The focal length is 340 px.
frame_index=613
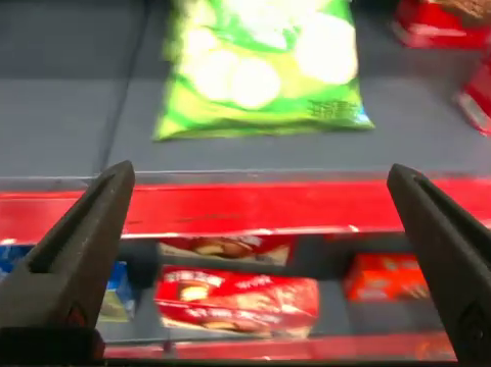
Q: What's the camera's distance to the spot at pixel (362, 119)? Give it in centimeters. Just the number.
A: 26.8
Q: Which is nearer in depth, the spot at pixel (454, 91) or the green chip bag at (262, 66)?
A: green chip bag at (262, 66)
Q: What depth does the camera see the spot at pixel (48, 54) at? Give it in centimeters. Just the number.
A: 33.9
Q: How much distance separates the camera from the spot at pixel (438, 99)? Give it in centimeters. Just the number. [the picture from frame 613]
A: 32.1
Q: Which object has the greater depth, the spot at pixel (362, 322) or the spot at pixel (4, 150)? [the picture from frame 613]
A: spot at pixel (362, 322)
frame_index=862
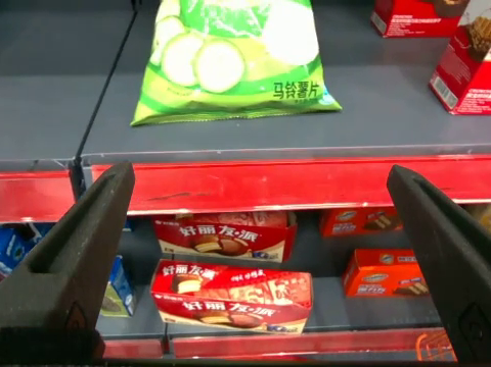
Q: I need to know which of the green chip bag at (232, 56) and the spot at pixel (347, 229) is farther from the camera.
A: spot at pixel (347, 229)
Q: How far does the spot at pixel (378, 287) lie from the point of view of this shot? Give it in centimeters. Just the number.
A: 59.5
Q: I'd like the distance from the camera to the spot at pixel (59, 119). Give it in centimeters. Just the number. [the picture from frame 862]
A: 29.0
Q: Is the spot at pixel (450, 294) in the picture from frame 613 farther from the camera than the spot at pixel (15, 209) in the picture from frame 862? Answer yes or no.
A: no
